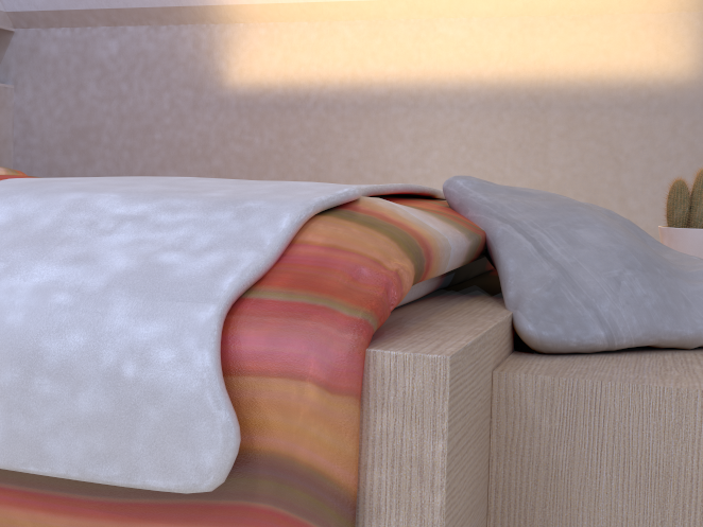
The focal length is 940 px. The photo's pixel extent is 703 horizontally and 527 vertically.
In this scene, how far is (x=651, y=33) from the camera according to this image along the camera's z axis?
12.2 ft

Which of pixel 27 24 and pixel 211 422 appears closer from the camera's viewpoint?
pixel 211 422

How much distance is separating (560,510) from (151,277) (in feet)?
1.74

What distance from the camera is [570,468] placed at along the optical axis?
1.08m

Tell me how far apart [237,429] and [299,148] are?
3.44 metres

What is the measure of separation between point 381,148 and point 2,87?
1.97 m

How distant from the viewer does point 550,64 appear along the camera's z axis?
12.7 feet

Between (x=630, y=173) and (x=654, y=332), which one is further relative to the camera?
(x=630, y=173)

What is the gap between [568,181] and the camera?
388 centimetres

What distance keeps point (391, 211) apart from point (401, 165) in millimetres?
2954

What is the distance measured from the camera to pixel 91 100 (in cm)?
462

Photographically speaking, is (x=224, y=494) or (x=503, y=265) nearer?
(x=224, y=494)

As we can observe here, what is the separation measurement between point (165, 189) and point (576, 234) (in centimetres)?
58

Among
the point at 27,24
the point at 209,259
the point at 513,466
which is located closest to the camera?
the point at 209,259

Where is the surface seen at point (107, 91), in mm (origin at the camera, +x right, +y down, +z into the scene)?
(-1182, -836, 4586)

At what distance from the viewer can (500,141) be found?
3959 mm

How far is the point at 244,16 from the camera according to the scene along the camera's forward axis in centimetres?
429

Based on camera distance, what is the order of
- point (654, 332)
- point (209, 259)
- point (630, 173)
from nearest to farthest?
point (209, 259), point (654, 332), point (630, 173)

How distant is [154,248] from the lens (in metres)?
1.05

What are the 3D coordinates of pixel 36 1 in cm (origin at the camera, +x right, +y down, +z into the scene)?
(-152, -127, 456)

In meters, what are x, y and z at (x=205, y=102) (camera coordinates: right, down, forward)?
(-0.68, -0.76, 4.41)

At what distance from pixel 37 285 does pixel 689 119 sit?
3224mm

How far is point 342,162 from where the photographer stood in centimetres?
421
